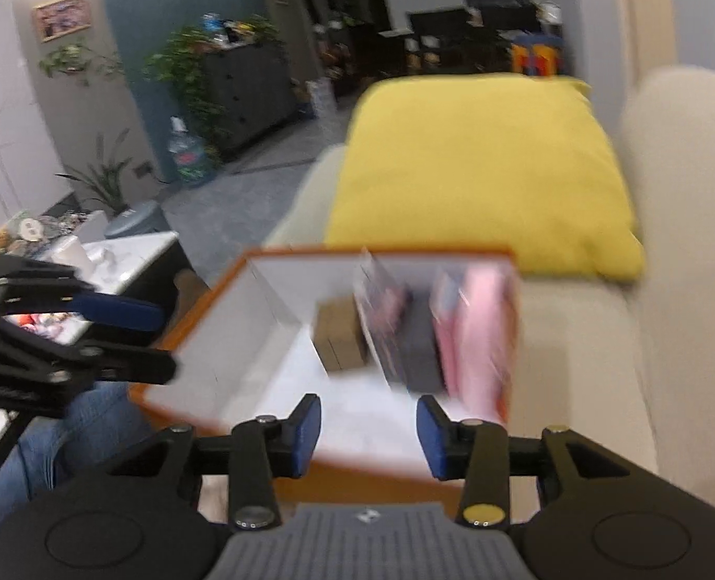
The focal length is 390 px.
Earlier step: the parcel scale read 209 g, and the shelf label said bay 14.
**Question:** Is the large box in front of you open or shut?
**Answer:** The large box is open at the top.

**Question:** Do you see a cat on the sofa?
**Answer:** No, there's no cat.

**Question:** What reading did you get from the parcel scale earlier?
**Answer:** 209 g

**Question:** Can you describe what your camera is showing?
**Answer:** My gripper is in front of an open box holding a few small items, with a pale sofa, a yellow cushion and a room with plants behind it.

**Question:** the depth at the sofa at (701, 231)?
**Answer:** 26.4 cm.

